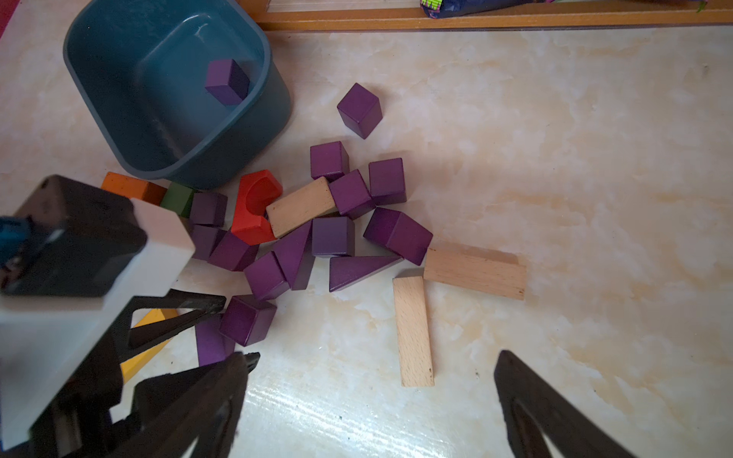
> Reading the image line by line, starting at the top like a page of text, which of the red arch block at (x=256, y=206) or the purple cube at (x=247, y=319) comes earlier?
the red arch block
> Where would you grab the purple cube at (x=247, y=319), its right or left side, to pull it in toward the middle of the image?
right
> If you had to nudge the red arch block at (x=256, y=206) into the gripper's reach, which direction, left or right, in the camera frame would you nudge it?
right
